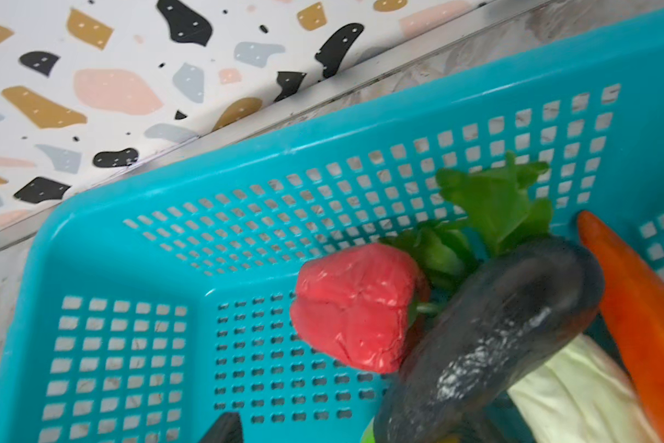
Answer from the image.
> If this photo were flipped top-to-bottom, which side of the red pepper at pixel (355, 306) would the aubergine be on: left or right?
right
> To place a caption next to the aubergine inside the gap between the aubergine and the gripper, should it sit to the right or left of the aubergine?
left
> A lid slides in horizontally and hides the red pepper at pixel (355, 306) only after hiding the leafy greens. From which side of the image does it enter: left or right?
right
> Cropping in from just one edge, from which edge, bottom or top, would the aubergine survive longer than the leafy greens?
top
> Which vertical rule-of-thirds line is the leafy greens farther from: right or left?
left
> If a hook dragged the teal basket at pixel (106, 235) horizontally until it lined up with the picture's centre, would it move right or left?
right
